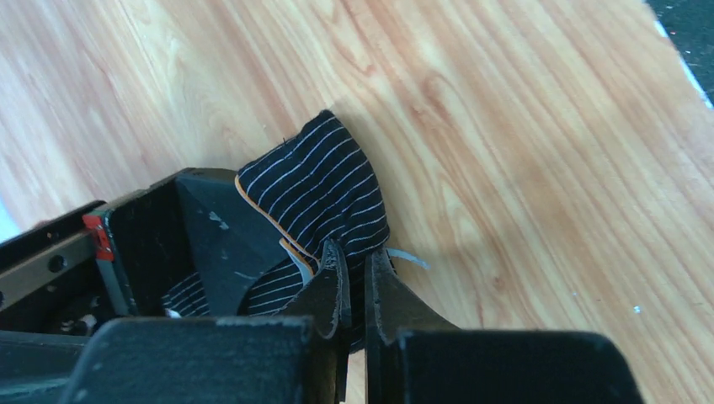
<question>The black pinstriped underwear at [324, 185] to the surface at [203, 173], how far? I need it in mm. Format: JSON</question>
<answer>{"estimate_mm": 68}</answer>
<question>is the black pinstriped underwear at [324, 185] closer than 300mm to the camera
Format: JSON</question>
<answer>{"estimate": true}</answer>
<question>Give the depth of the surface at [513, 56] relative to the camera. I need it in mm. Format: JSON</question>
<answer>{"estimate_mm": 108}</answer>
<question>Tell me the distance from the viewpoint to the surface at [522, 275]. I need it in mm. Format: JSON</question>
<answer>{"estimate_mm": 128}</answer>
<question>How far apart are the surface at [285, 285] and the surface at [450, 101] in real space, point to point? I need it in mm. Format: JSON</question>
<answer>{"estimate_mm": 107}</answer>
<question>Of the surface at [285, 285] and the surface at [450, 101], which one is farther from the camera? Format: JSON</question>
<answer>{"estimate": "surface at [285, 285]"}</answer>
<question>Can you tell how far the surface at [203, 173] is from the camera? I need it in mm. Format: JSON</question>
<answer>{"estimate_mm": 172}</answer>
